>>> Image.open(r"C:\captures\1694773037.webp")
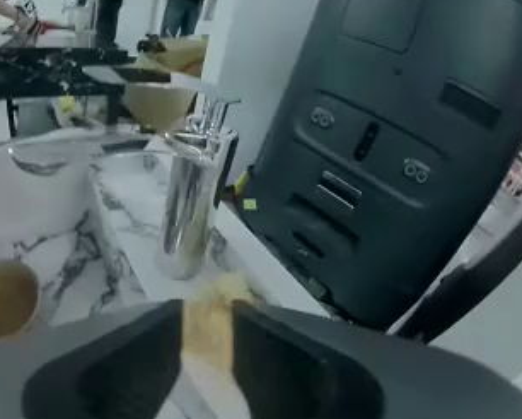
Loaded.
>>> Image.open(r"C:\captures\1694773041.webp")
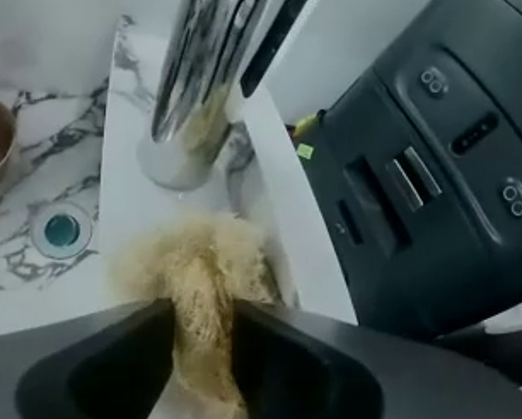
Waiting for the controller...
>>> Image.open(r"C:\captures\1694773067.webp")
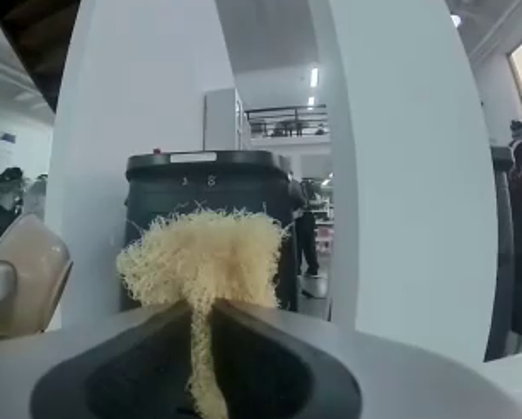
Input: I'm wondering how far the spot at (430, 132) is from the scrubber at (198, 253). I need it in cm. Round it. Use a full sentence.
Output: The segment joining the scrubber at (198, 253) and the spot at (430, 132) has a length of 34 cm.
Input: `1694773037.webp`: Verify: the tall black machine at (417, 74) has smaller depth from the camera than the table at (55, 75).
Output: yep
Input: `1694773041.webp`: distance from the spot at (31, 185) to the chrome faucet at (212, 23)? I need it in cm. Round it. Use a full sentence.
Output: A string stretched from the spot at (31, 185) to the chrome faucet at (212, 23) would measure 25 cm.
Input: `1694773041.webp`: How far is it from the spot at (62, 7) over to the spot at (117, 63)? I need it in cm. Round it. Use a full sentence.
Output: The spot at (117, 63) lies at a distance from the spot at (62, 7) of about 13 cm.
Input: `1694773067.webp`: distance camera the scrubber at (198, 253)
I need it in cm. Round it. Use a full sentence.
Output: From the look of it, the scrubber at (198, 253) is 11 cm from the camera.
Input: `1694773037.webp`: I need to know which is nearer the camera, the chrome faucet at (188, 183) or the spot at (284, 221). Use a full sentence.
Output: Comparing the chrome faucet at (188, 183) with the spot at (284, 221), the nearer to the camera is the chrome faucet at (188, 183).
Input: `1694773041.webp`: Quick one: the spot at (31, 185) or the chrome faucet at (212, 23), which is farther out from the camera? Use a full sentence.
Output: Measured from the camera, the farther of the chrome faucet at (212, 23) and the spot at (31, 185) is the spot at (31, 185).
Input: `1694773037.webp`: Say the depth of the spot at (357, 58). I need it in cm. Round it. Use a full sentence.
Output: Relative to the camera, the spot at (357, 58) sits at a depth of 48 cm.
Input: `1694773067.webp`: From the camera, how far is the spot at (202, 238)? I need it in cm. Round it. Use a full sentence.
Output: From the look of it, the spot at (202, 238) is 11 cm from the camera.
